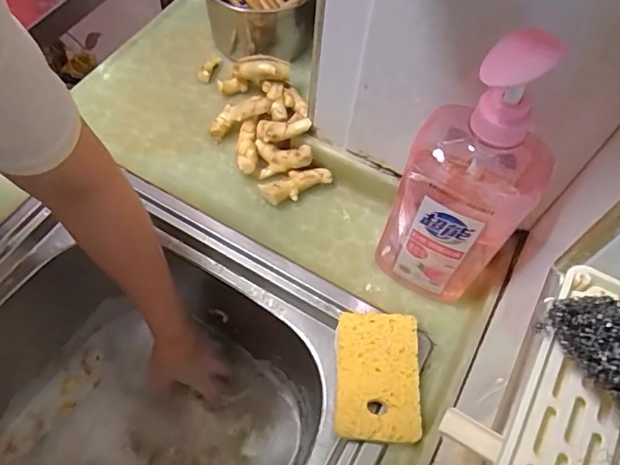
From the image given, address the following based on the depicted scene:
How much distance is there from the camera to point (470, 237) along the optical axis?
383mm

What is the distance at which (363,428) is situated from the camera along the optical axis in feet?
1.368

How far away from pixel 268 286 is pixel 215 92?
0.261m

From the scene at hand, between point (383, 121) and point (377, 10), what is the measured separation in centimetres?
11.1

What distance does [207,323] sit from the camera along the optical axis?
0.649 metres

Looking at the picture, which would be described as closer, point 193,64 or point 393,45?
point 393,45

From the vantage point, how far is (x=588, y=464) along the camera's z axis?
23.6cm

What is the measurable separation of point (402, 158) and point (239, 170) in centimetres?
17.8

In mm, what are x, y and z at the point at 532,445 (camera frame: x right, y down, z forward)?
(103, 99, 238)

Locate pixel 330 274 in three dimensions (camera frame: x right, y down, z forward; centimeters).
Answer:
(2.0, 4.2, 50.2)

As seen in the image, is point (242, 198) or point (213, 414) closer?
point (242, 198)

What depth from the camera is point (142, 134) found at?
0.575 meters

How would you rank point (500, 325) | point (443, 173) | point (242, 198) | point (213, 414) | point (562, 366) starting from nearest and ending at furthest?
point (562, 366)
point (443, 173)
point (500, 325)
point (242, 198)
point (213, 414)

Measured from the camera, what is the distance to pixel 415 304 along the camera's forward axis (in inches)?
19.59

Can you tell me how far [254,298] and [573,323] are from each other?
0.322m

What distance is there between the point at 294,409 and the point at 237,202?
0.264 metres

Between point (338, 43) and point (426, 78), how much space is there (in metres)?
0.084

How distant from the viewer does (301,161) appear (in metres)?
0.531

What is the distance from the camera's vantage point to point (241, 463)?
58.6cm

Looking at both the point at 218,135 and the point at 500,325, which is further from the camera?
the point at 218,135

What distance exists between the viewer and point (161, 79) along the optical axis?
628mm

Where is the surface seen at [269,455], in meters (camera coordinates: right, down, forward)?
(-0.047, 0.261, 0.592)

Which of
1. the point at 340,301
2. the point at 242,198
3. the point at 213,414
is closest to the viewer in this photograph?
the point at 340,301
